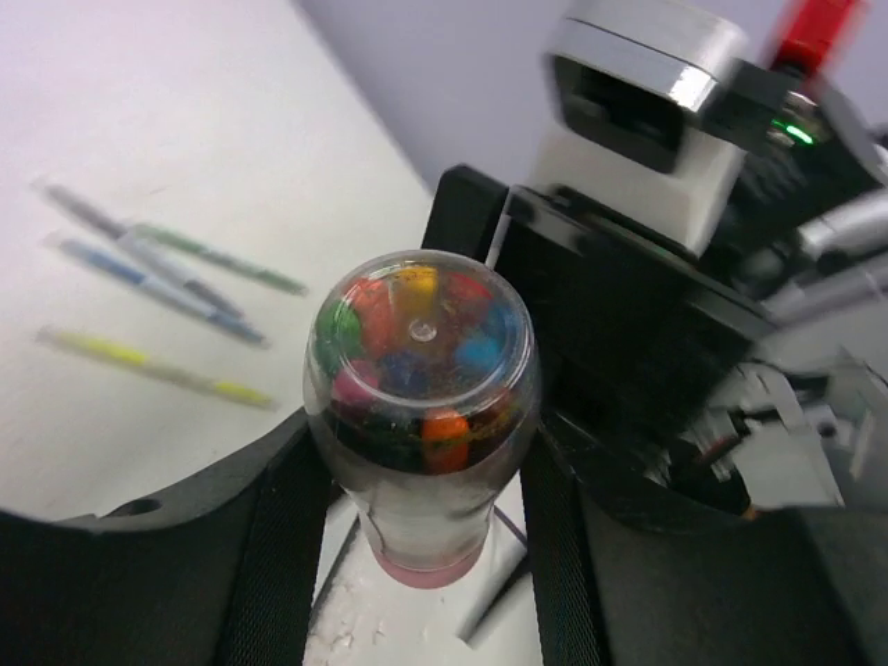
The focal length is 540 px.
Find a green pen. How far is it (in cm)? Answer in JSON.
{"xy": [158, 235], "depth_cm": 36.2}
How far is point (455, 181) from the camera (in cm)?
17.5
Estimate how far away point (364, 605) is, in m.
0.375
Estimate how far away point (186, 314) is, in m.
0.357
